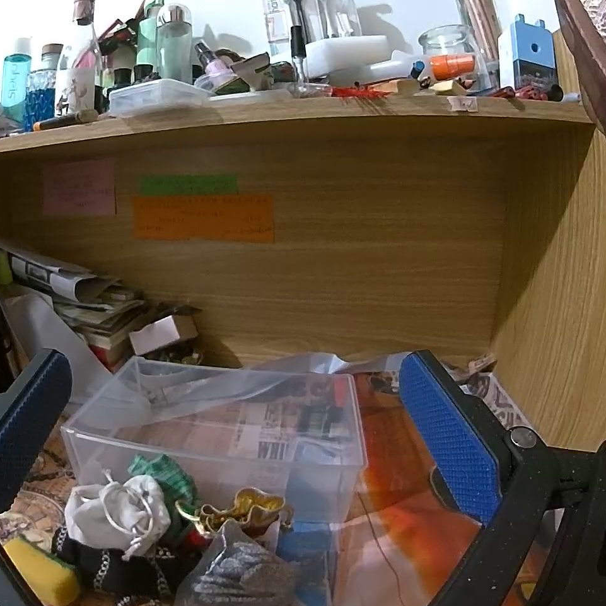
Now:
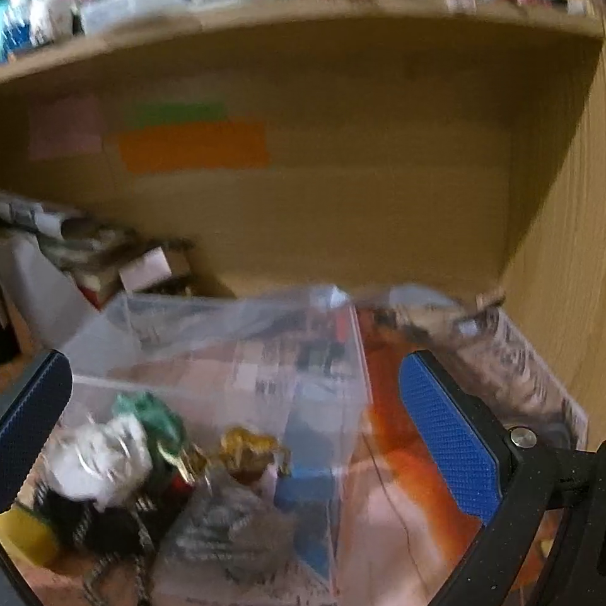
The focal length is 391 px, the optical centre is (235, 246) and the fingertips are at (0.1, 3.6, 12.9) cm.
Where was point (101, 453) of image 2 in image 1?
[125, 510]
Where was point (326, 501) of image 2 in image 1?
[324, 553]
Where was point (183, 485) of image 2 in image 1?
[198, 539]
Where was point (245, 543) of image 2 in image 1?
[254, 588]
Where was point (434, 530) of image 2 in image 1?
[422, 577]
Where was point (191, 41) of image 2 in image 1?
[211, 129]
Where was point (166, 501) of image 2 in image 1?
[181, 552]
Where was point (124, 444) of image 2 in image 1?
[145, 502]
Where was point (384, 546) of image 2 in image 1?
[376, 591]
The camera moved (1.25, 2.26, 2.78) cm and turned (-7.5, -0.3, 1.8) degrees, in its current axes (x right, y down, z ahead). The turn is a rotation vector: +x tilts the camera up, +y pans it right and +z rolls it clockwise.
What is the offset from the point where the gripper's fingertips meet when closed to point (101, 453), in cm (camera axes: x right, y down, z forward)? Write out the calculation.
In image 1: (125, 510)
Lens distortion: significant, but it mostly cancels in the depth
Without the rotation = (125, 510) rotated by (7.5, 0.3, -1.8) degrees = (142, 444)
Parallax in x = 142 − 101 = 41 px
Pixels from centre = 142 − 235 = -93 px
Depth = (focal length × move right − pixels from centre × move ahead) ÷ parallax = (391 × 1.25 − (-93) × 2.78) ÷ 41 = (488.75 − (-258.54)) ÷ 41 = 747.29 ÷ 41 = 18.2 cm
Right of the camera ≈ -7.3 cm
Down from the camera ≈ 11.3 cm
Offset = (right, down, depth) − fingertips = (-7.3, 11.3, 18.2) − (0.1, 3.6, 12.9) = (-7.4, 7.7, 5.3) cm
Between the fingers? no
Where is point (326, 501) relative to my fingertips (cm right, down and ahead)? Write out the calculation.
In image 1: (324, 553)
Lens distortion: too large to triangulate
Depth ≈ 23.3 cm
Right of the camera ≈ 6.6 cm
Down from the camera ≈ 18.5 cm
Offset = (right, down, depth) − fingertips = (6.6, 18.5, 23.3) − (0.1, 3.6, 12.9) = (6.5, 14.9, 10.4) cm
Between the fingers? no
